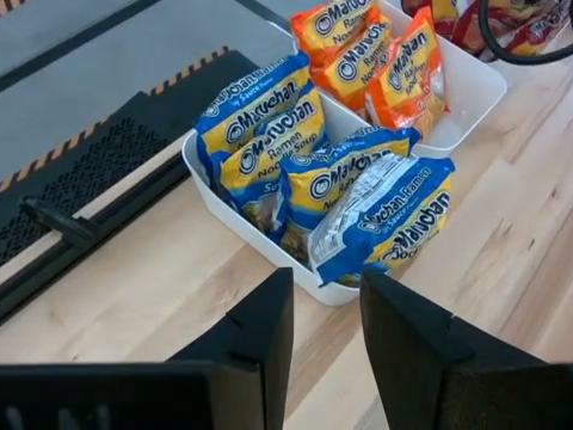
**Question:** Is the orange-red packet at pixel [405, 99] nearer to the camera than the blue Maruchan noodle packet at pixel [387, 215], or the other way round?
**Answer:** The blue Maruchan noodle packet

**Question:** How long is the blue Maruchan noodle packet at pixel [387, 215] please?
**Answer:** 13.9 centimetres

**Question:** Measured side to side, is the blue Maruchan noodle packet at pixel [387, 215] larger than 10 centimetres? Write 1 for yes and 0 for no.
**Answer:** 0

